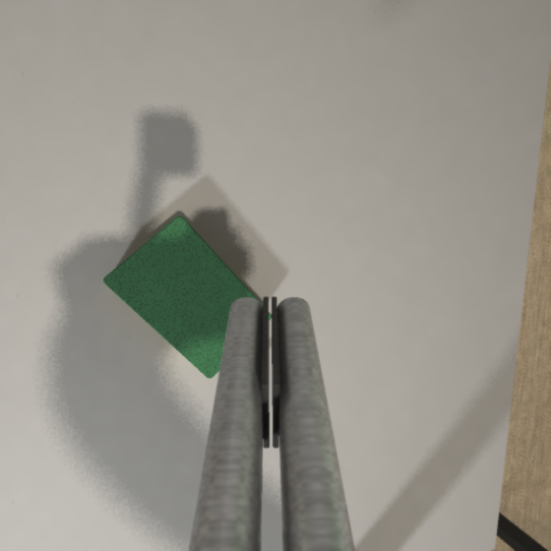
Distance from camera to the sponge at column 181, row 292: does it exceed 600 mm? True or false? False.
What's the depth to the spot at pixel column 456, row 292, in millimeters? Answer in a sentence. From where the picture was taken, the spot at pixel column 456, row 292 is about 374 mm away.
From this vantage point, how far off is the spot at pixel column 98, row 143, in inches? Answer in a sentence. The spot at pixel column 98, row 143 is at a depth of 9.2 in.
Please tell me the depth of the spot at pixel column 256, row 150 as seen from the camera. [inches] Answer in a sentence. The depth of the spot at pixel column 256, row 150 is 10.9 in.
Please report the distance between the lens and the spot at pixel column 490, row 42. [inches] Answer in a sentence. The spot at pixel column 490, row 42 lies at roughly 14.3 in from the camera.
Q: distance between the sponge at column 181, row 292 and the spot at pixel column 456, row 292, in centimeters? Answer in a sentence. The segment joining the sponge at column 181, row 292 and the spot at pixel column 456, row 292 has a length of 32.6 cm.
